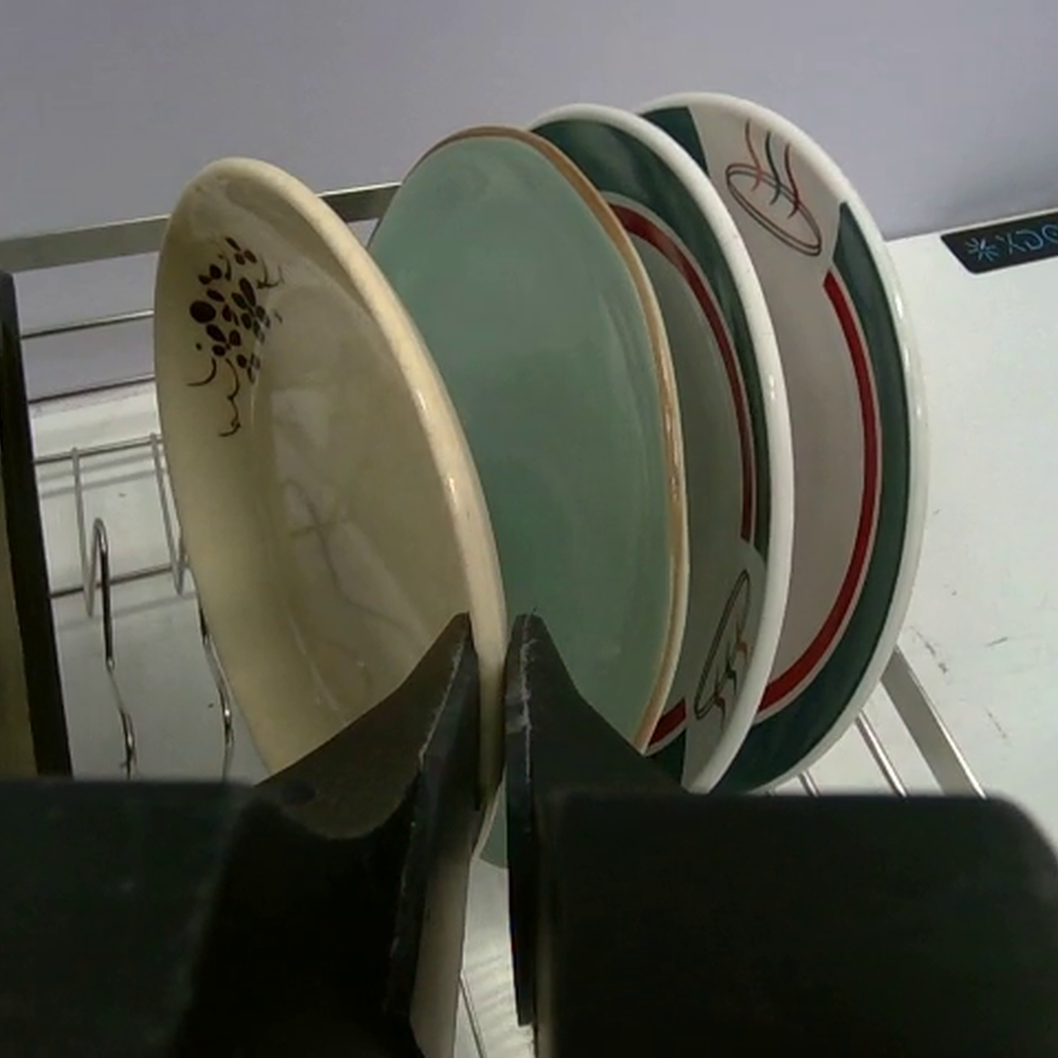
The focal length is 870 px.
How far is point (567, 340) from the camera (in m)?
0.19
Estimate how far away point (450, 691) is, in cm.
10.8
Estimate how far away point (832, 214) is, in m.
0.19
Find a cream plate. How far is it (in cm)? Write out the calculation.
Pixel: (814, 243)
Edge pixels: (765, 110), (838, 734)
Size in pixels = √((838 - 765)² + (734 - 110)²) = 628 px
Real size ≈ 14.5 cm
Distance = focal length × real size / size in pixels = 870 × 14.5 / 628 = 20.1 cm
